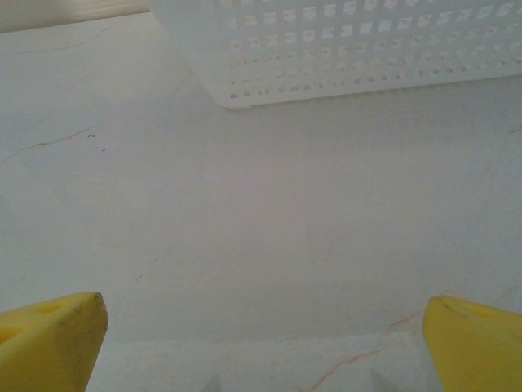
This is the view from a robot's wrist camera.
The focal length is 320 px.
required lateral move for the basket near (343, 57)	right
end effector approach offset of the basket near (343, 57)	144 millimeters
